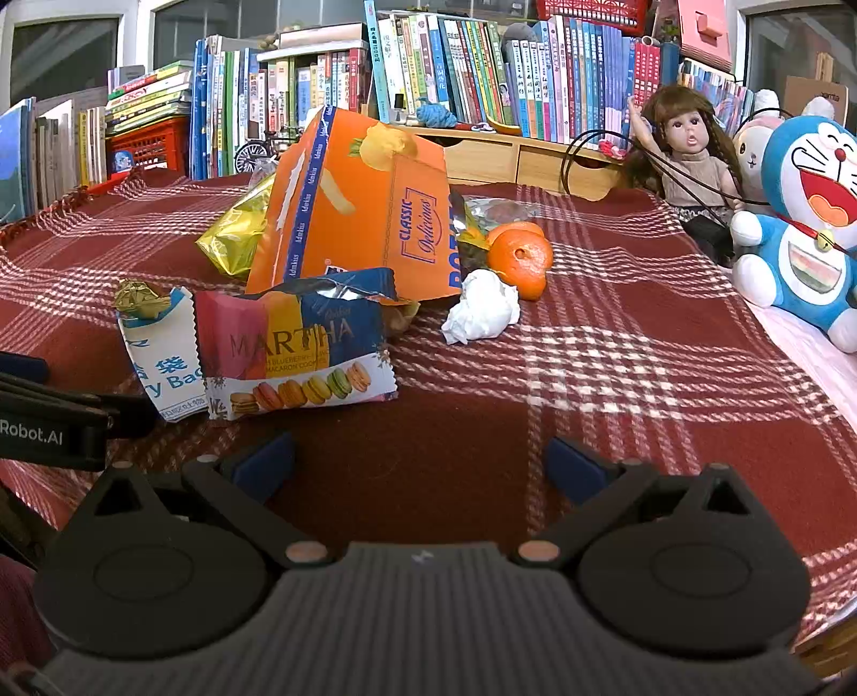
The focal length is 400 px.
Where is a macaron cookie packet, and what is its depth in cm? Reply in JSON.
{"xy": [299, 344], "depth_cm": 14.9}
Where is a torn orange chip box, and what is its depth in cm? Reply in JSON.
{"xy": [361, 189], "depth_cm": 20.5}
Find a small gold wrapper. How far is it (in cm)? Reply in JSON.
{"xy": [230, 240], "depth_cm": 24.1}
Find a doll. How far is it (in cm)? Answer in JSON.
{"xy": [685, 136], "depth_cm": 40.6}
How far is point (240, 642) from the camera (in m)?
0.035
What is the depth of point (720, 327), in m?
0.250
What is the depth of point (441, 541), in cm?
12.1
